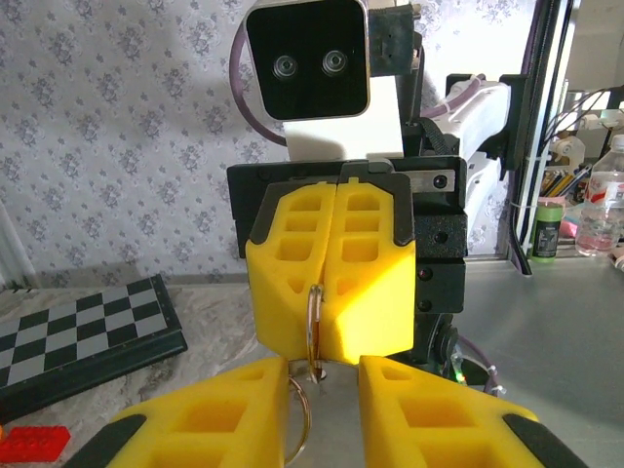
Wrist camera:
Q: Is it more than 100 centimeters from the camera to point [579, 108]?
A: Nope
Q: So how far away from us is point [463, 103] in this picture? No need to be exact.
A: Approximately 38 centimeters
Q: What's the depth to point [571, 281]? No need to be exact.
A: Approximately 67 centimeters
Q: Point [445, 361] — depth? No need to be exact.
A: Approximately 42 centimeters
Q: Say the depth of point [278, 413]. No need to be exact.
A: Approximately 8 centimeters
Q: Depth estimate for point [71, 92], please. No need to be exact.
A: Approximately 65 centimeters
